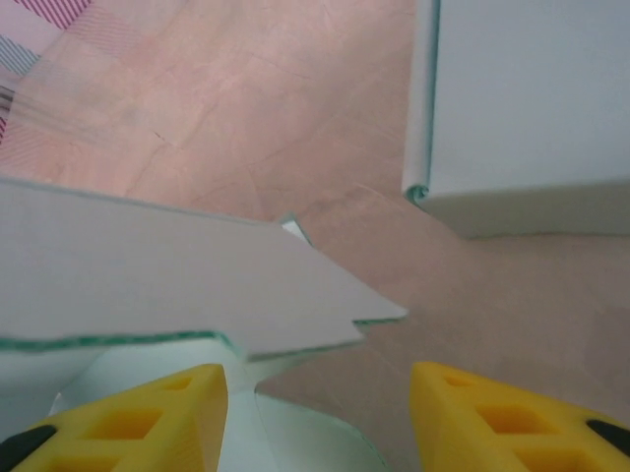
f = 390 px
My hand camera: how far up or down to the paper box @ (519, 138) from my aim (centimeters)?

up: 5.4 centimetres

How far into the scene is the paper box @ (519, 138), counting from the camera (centimeters)?

roughly 8.9 centimetres

How far is the paper box @ (519, 138) displaced sideways from the gripper fingers (centimeters)?

right: 4.7 centimetres

